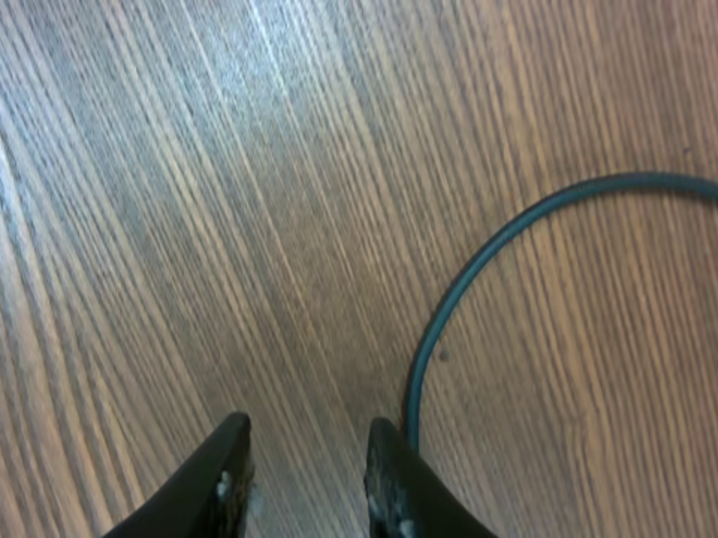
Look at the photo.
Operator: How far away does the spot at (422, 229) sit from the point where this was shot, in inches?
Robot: around 5.4 inches
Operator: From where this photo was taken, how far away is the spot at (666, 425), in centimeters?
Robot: around 15.6 centimeters
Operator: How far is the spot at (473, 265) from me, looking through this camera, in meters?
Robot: around 0.140 meters
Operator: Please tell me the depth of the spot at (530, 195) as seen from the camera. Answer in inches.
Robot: around 5.6 inches
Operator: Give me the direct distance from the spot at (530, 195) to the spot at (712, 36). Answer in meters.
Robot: around 0.070 meters
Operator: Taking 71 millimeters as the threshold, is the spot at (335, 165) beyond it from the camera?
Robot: yep
